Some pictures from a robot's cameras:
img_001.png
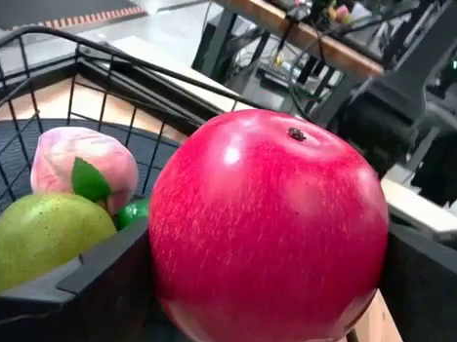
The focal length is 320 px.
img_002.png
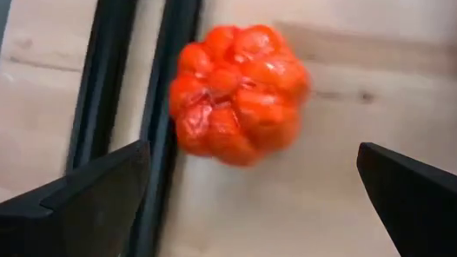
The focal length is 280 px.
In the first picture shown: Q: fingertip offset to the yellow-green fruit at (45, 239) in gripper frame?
12.2 centimeters left, 3.8 centimeters down, 5.8 centimeters forward
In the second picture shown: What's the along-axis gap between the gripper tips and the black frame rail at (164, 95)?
approx. 8.9 centimeters
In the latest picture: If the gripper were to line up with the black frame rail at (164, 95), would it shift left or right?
left
